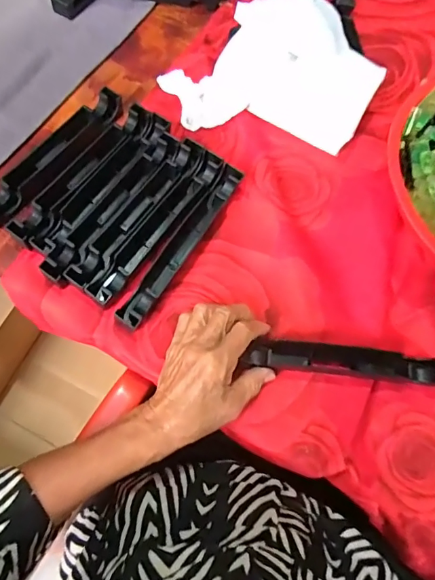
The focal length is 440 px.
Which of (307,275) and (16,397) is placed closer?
(307,275)

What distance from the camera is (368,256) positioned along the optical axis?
46.1cm

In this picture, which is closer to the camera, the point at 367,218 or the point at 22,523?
the point at 22,523

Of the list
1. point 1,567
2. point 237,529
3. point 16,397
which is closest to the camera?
point 1,567

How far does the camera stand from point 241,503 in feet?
1.341

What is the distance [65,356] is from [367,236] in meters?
0.747

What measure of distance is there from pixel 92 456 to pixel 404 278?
13.65 inches

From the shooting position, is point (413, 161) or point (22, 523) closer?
point (22, 523)

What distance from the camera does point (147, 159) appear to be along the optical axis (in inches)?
17.80

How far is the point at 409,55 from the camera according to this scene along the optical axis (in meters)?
0.556

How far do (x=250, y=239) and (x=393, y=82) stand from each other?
290 millimetres

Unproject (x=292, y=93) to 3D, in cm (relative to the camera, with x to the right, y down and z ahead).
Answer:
(8.1, -21.5, 47.3)

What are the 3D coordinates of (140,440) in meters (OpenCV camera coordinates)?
(-0.064, 0.121, 0.369)

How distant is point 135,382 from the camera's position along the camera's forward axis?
45.3cm

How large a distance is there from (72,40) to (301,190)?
354 millimetres

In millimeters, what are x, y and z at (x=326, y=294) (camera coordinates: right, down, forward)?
(106, 3, 449)

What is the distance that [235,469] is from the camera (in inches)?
17.73

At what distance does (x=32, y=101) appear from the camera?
0.507 meters

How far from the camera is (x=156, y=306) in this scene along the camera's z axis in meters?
0.429

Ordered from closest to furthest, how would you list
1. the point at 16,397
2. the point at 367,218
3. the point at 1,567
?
the point at 1,567 → the point at 367,218 → the point at 16,397

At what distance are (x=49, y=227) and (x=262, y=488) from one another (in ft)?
1.059

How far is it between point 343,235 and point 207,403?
227mm

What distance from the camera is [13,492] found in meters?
0.337
